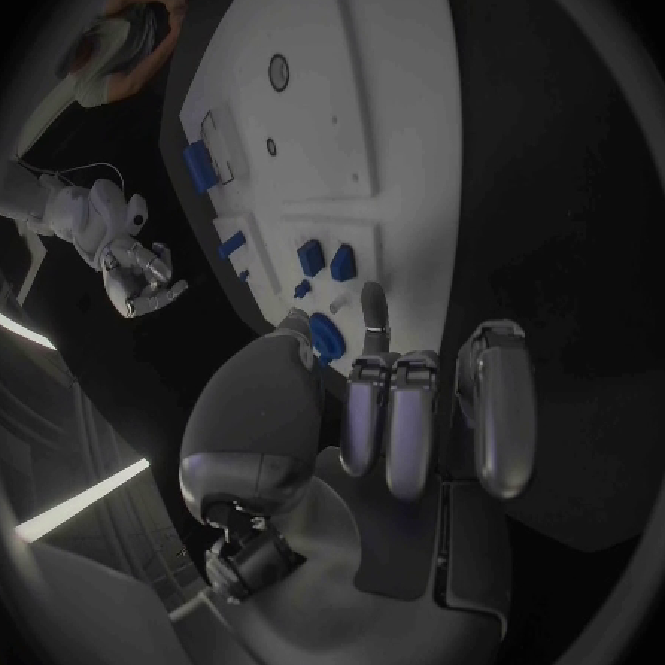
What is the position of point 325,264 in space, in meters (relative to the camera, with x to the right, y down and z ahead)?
(-0.006, -0.049, 0.178)

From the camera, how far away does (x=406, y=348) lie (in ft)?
0.587

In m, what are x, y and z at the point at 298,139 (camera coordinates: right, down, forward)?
(-0.024, -0.108, 0.115)

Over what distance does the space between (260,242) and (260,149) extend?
11.6 centimetres

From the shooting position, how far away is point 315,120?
99 mm

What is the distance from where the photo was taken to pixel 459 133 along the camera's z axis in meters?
0.064

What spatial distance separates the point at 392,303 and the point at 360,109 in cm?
11.4

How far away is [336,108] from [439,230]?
82mm

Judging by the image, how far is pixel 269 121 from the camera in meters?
0.120

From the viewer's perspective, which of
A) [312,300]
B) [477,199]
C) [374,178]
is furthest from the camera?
[312,300]

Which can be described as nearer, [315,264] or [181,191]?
[315,264]

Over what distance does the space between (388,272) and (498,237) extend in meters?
0.079

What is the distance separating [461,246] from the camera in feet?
0.331

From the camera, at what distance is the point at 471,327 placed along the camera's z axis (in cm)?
12.4

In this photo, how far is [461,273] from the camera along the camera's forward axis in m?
0.110

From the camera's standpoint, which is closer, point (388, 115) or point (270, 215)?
point (388, 115)

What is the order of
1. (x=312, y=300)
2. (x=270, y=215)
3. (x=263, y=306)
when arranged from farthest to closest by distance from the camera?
(x=263, y=306), (x=312, y=300), (x=270, y=215)

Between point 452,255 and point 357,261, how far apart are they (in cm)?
7.0

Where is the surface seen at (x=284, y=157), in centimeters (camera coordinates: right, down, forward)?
(-3.9, -11.1, 13.4)

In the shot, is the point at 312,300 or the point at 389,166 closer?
the point at 389,166

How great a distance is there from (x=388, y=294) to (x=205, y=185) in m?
0.275

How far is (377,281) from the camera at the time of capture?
0.148 metres

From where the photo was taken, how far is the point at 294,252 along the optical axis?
0.201 metres
